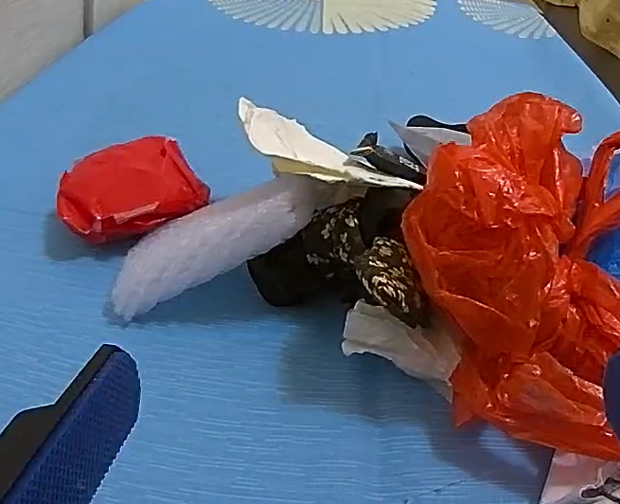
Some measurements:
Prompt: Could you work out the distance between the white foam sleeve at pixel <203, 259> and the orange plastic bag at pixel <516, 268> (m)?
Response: Just about 0.115 m.

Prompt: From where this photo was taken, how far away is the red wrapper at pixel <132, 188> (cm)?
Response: About 26.4 cm.

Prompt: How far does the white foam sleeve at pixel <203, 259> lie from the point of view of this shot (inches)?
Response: I'd estimate 8.7 in.

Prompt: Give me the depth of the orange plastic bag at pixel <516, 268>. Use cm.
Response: Depth: 16.4 cm.

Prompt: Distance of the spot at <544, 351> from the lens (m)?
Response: Somewhere near 0.172 m.

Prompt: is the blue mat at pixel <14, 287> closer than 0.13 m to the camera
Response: no

